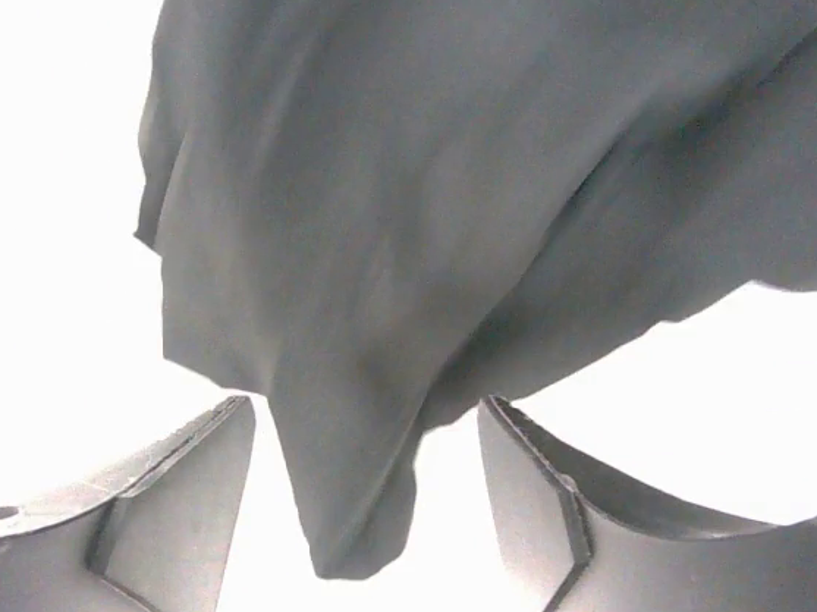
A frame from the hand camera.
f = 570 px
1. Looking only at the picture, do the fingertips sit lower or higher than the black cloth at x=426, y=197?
Lower
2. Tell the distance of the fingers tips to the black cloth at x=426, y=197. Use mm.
About 96 mm
